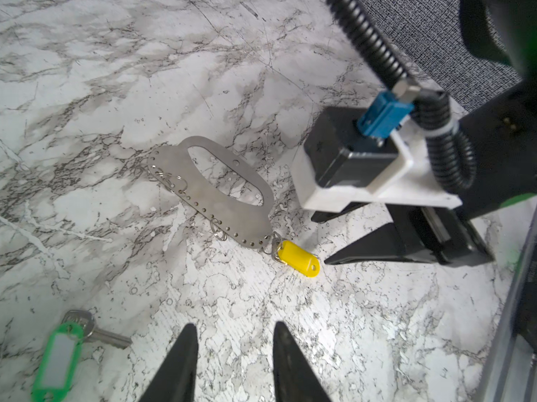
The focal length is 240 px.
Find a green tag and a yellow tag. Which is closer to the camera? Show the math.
Green tag: at (63, 348), depth ≈ 17.3 cm
Yellow tag: at (293, 255), depth ≈ 23.8 cm
Compare the depths: 17.3 < 23.8
Closer to the camera: green tag
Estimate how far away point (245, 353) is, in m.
0.20
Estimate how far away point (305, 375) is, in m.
0.07
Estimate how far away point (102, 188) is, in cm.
22.8
